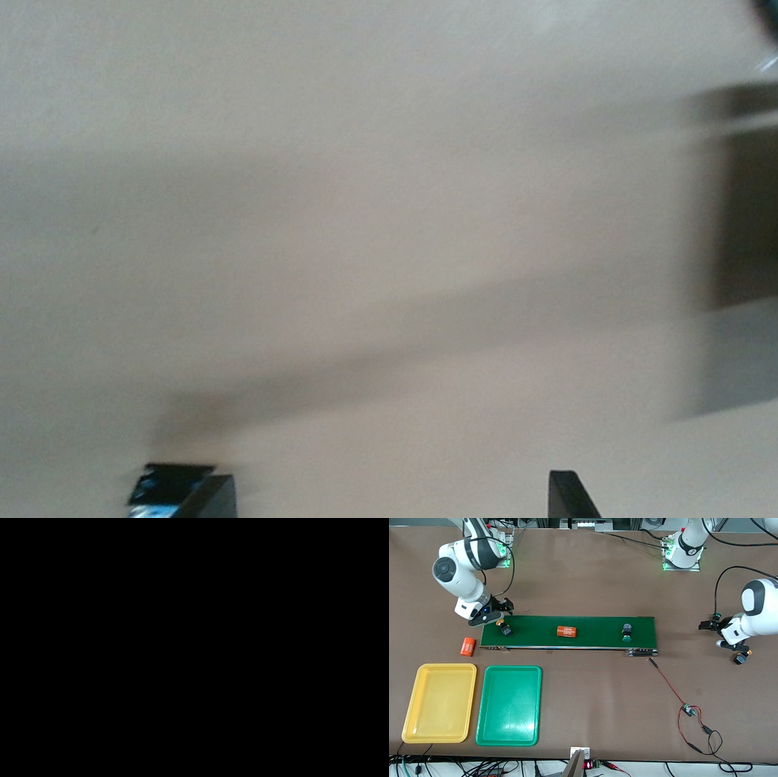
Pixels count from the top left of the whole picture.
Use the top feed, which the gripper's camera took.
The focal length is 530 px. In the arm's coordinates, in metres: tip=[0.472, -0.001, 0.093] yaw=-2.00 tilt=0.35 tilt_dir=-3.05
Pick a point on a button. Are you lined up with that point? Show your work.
Button: at (157, 503)
Spot straight below the gripper: (369, 336)
Offset right in the picture ≈ -0.101 m
Offset up in the picture ≈ -0.060 m
Picture right, in the arm's axes = (cos(yaw), sin(yaw)) = (cos(-2.00), sin(-2.00)) = (-0.416, -0.909)
Picture up, in the arm's axes = (-sin(yaw), cos(yaw)) = (0.909, -0.416)
Move = offset right × picture right + offset up × picture up = -0.101 × (-0.416, -0.909) + (-0.060) × (0.909, -0.416) = (-0.013, 0.117) m
Goal = tip + move = (0.472, -0.001) + (-0.013, 0.117) = (0.459, 0.116) m
Length of the move = √((-0.013)² + 0.117²) = 0.118 m
Lined up (within 0.02 m)? 0.118 ≥ 0.02, so no
